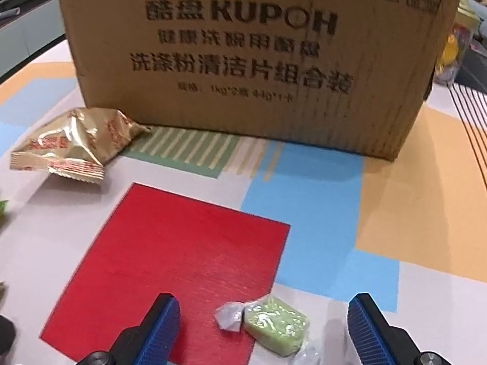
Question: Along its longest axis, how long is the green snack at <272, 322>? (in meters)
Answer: 0.028 meters.

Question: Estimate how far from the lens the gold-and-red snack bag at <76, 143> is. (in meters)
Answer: 0.151 meters.

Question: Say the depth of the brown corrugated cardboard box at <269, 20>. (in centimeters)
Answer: 13.7 centimeters.

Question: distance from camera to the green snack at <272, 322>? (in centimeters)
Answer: 12.1 centimeters.

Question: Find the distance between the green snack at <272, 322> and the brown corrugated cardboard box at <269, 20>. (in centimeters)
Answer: 14.5 centimeters.

